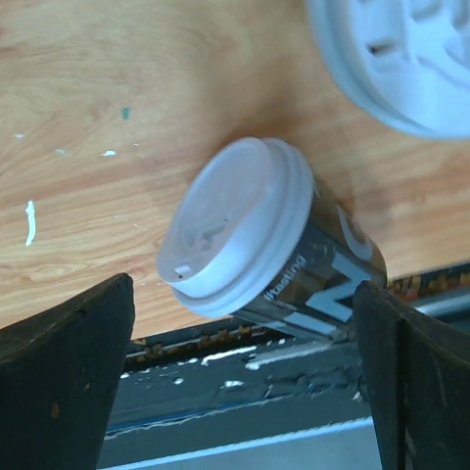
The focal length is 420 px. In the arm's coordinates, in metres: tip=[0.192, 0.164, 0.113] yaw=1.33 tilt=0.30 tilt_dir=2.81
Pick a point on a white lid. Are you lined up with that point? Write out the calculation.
White lid: at (218, 211)
Going straight down, the gripper lands at: (243, 253)
Error right in the image ≈ -0.012 m
Error up in the image ≈ -0.002 m
Image right, in the arm's axes = (cos(yaw), sin(yaw)) = (cos(1.33), sin(1.33)) = (0.238, 0.971)
Image up, in the arm's axes = (-sin(yaw), cos(yaw)) = (-0.971, 0.238)
Move = error right * image right + error up * image up = -0.012 * (0.238, 0.971) + (-0.002) * (-0.971, 0.238) = (-0.001, -0.012) m
Target = tip + move = (0.192, 0.164) + (-0.001, -0.012) = (0.191, 0.152) m
Distance to move = sqrt((-0.001)^2 + (-0.012)^2) = 0.012 m
Lined up (within 0.02 m)? 0.012 < 0.02, so yes
